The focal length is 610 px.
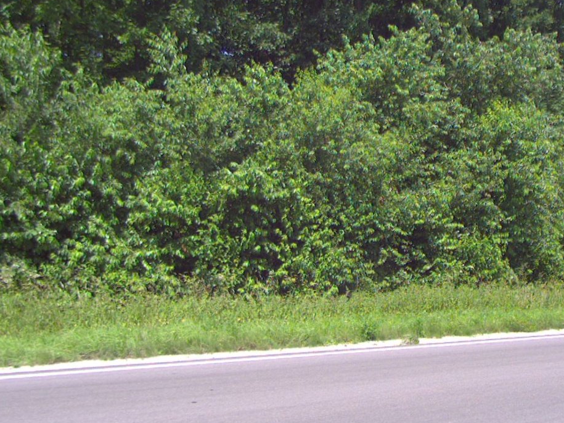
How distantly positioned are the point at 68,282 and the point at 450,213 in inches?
411

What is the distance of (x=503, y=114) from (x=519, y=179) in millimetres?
1979

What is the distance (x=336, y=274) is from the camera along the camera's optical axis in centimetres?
1377

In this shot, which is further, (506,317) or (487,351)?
(506,317)

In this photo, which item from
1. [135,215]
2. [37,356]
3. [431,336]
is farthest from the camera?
[135,215]

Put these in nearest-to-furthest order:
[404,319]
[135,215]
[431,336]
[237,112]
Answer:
[431,336] → [404,319] → [135,215] → [237,112]

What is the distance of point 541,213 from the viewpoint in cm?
1962

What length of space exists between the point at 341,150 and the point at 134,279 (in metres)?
5.39

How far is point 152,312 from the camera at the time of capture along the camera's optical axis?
1034 cm

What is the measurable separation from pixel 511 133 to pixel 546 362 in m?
10.2

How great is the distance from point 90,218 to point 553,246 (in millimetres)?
14230

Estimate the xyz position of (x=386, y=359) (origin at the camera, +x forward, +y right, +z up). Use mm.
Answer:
(7869, 1385, -1876)

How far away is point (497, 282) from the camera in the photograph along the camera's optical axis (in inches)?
565

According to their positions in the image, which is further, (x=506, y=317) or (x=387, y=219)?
(x=387, y=219)

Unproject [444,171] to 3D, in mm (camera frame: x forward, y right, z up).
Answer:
(18231, 4908, 1149)

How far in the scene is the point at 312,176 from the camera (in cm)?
1375

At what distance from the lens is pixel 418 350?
28.0ft

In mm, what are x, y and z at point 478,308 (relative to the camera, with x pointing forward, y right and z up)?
(12849, 4225, -1995)

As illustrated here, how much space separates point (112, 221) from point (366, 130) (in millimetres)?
6611

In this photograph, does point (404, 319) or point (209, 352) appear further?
point (404, 319)

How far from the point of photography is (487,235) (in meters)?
16.5

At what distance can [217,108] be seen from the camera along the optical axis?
1240 cm

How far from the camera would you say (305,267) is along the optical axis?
1335 cm
